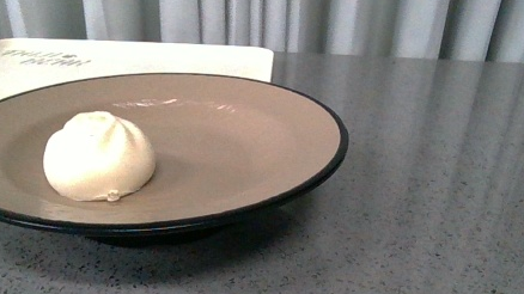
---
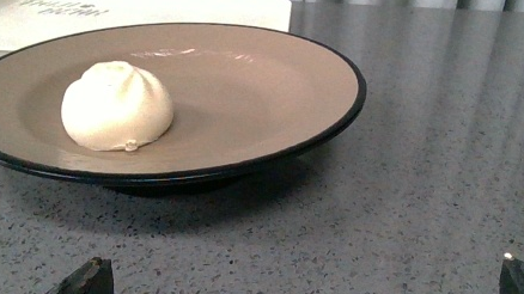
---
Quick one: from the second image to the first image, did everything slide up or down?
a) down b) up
a
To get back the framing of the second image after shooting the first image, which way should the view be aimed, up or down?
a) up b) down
b
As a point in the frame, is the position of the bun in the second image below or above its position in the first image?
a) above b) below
a
